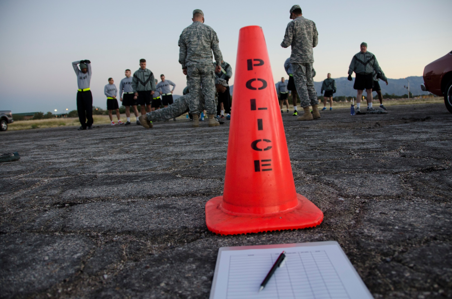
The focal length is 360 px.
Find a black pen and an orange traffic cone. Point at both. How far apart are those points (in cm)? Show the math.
Black pen: at (272, 270), depth ~ 69.0 cm
Orange traffic cone: at (258, 154), depth ~ 87.8 cm
Difference across the image ~ 22.1 cm
Depth difference = 87.8 - 69.0 = 18.8 cm
Straight-line distance = sqrt(difference across the image**2 + depth difference**2) = sqrt(22.1**2 + 18.8**2) = 29.0 cm
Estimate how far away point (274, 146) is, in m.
0.89
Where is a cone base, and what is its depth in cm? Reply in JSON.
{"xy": [261, 222], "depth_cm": 82.6}
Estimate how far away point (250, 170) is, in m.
0.88
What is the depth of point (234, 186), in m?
0.89
